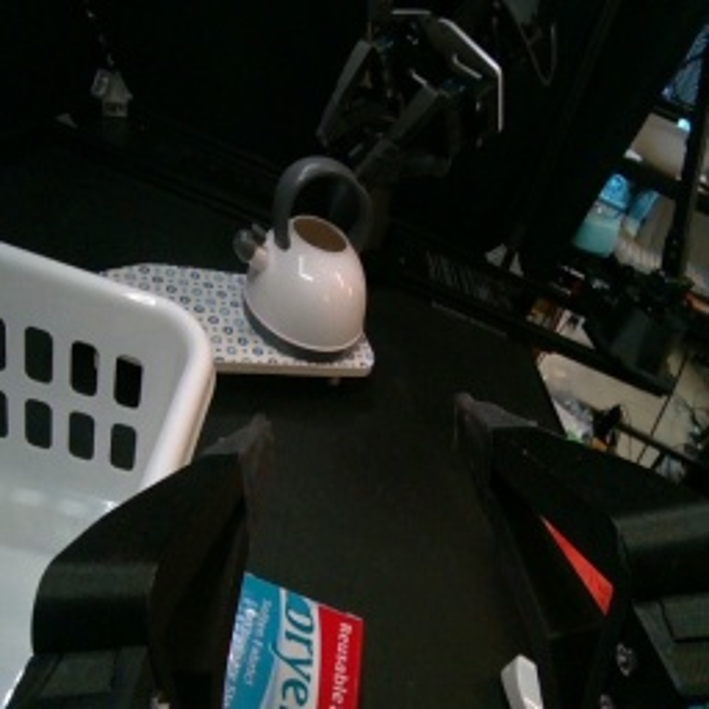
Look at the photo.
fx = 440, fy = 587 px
> If you measured straight from the surface at (112, 156) to the surface at (51, 339) with a ruler, what would you get (inches)?
18 inches.
> Could you check if the surface at (51, 339) is closer to the camera than 22 inches?
Yes.
> Give me the depth of the surface at (112, 156). (in inches)
24 inches.
> Is the surface at (668, 566) less than 1.6 inches away from where the picture was taken?
No.
